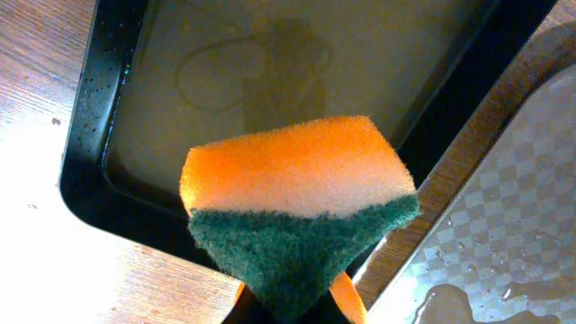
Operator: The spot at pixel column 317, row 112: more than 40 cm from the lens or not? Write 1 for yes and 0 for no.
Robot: 0
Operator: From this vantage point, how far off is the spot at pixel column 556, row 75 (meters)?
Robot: The spot at pixel column 556, row 75 sits about 0.185 m away.
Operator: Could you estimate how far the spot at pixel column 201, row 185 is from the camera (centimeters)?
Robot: It's 6.2 cm away.
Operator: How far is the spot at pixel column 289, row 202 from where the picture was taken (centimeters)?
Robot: Close to 6.0 cm.
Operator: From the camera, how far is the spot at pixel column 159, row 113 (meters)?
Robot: The spot at pixel column 159, row 113 sits about 0.186 m away.
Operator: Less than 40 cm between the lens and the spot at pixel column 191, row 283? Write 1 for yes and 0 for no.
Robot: 1
